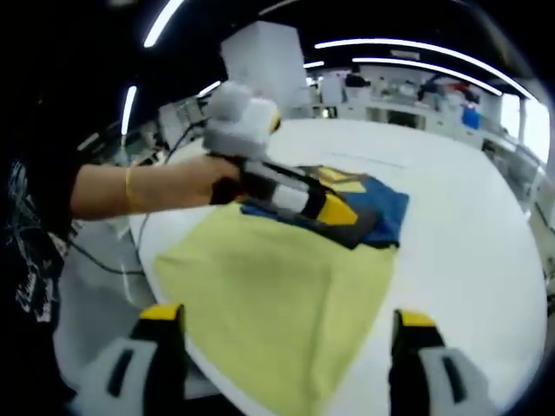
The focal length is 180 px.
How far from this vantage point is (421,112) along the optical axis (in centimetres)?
141.7

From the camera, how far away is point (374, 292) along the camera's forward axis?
0.183 m

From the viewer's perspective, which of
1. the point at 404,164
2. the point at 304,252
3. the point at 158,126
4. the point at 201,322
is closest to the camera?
the point at 201,322

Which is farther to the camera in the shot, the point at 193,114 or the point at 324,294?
the point at 193,114

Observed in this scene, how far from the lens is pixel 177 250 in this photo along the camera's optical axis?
30.8 centimetres

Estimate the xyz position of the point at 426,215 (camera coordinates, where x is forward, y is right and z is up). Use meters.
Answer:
(0.254, 0.252, 0.015)

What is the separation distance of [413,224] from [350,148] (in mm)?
384

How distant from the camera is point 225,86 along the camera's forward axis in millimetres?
134

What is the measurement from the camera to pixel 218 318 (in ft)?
0.634

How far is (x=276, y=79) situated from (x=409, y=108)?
1849mm

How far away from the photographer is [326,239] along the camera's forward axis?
0.863 feet

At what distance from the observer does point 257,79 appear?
6.632 feet

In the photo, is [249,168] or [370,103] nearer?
[249,168]

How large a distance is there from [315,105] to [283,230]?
249.8 cm

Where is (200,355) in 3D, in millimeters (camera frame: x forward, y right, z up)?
(156, -99, -156)

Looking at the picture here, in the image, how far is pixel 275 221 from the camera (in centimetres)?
31.8

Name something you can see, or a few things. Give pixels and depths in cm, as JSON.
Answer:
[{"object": "yellow template", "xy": [277, 303], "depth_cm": 20.0}]

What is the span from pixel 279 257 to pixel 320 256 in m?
0.057
